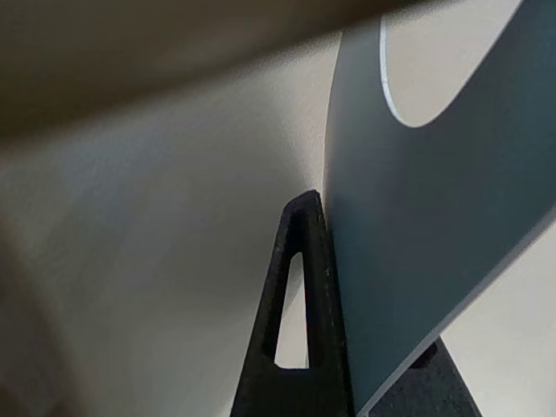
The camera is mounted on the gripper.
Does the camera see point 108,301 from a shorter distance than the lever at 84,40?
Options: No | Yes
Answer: No
